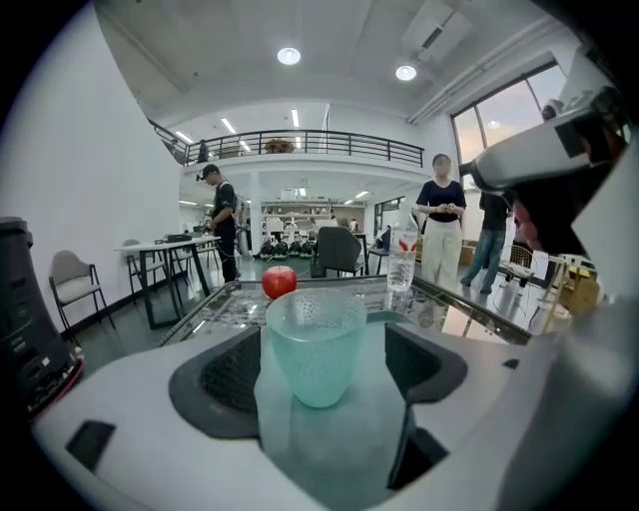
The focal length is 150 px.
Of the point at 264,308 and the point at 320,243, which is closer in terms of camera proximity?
the point at 264,308

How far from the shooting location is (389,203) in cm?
623.8

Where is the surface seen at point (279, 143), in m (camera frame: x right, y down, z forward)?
(-1.216, -3.207, 3.636)

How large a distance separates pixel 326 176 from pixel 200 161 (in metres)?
3.926

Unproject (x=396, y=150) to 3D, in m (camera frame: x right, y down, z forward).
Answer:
(2.342, -3.283, 3.850)

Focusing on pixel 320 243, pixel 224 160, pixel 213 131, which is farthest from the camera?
pixel 213 131

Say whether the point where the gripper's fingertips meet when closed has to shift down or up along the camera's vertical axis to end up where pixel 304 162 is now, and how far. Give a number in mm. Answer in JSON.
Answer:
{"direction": "up", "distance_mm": 2470}

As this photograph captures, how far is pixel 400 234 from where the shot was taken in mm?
344

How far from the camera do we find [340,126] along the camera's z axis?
145.70 inches

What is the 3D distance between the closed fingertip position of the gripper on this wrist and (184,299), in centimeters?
216.6

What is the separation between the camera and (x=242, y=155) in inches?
142.99

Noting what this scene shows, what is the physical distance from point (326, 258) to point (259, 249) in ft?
8.924

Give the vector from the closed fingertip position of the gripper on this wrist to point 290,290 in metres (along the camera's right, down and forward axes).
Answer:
(-0.077, 0.025, 0.212)

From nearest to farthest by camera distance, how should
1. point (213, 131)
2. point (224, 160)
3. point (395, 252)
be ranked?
point (395, 252) → point (224, 160) → point (213, 131)

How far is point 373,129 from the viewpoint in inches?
147.42

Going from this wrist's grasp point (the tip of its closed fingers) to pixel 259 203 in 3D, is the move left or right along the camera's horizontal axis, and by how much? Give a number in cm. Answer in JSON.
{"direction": "left", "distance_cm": 158.6}

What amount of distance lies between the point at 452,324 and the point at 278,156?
430.3 centimetres

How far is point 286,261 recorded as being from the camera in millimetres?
3358

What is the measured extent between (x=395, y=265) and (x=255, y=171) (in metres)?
4.244

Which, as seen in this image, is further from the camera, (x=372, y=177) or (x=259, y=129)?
(x=259, y=129)

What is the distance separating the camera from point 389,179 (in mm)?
4151

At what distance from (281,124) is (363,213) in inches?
211.49

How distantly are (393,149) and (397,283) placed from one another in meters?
5.247

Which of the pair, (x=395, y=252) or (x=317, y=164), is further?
(x=317, y=164)

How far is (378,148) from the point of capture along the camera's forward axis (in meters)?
3.810

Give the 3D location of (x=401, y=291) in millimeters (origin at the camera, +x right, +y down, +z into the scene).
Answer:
(221, 102, 381)

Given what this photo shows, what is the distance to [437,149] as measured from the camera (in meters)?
3.266
